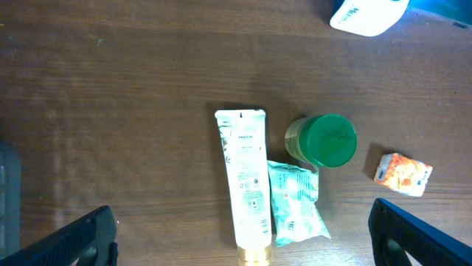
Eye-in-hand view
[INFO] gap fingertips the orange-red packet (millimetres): 373
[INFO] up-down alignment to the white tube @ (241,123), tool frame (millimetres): 64 down
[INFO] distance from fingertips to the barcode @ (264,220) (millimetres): 246
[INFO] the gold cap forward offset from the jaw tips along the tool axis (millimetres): 141
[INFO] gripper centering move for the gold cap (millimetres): 31 right and 209 down
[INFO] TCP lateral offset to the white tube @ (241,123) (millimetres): 7 right
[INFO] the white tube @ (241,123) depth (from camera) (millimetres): 340
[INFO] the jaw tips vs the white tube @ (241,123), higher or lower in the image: lower
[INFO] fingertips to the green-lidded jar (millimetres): 221
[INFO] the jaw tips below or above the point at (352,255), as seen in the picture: above
